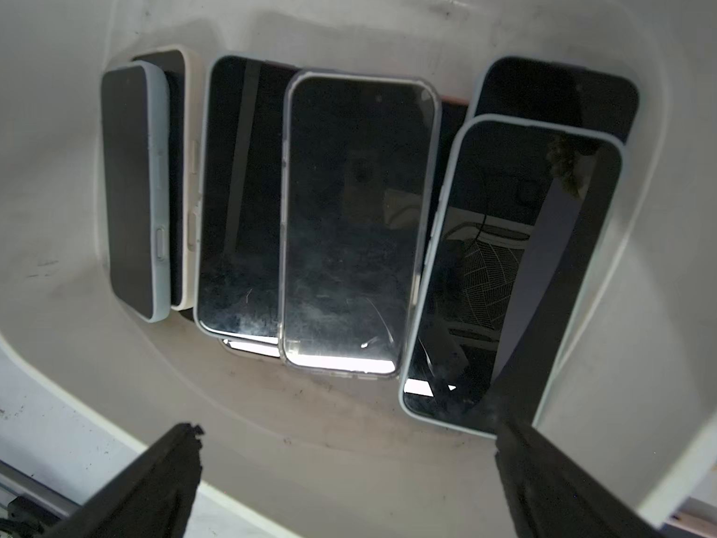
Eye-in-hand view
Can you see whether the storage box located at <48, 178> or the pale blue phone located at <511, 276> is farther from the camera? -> storage box
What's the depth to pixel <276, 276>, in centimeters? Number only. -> 18.8
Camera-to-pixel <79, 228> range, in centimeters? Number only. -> 22.0
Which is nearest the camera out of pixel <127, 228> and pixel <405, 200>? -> pixel <405, 200>
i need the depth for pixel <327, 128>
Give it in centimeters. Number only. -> 16.0
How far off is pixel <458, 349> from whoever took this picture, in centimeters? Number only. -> 17.5
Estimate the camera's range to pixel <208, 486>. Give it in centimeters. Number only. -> 17.0
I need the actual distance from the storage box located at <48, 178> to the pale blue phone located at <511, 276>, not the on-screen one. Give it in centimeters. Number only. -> 29.2
